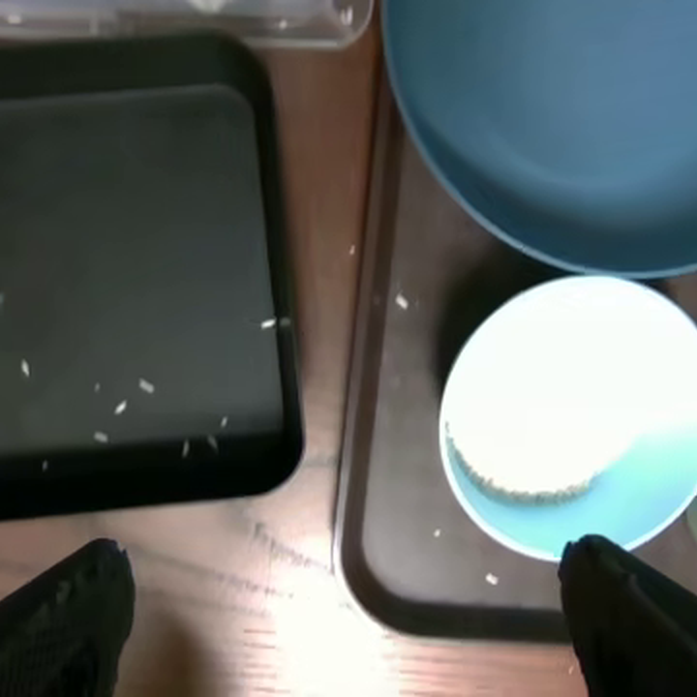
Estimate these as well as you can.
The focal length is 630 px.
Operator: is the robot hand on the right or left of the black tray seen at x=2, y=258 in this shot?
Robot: right
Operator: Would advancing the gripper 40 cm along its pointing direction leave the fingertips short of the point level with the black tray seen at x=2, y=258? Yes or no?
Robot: No
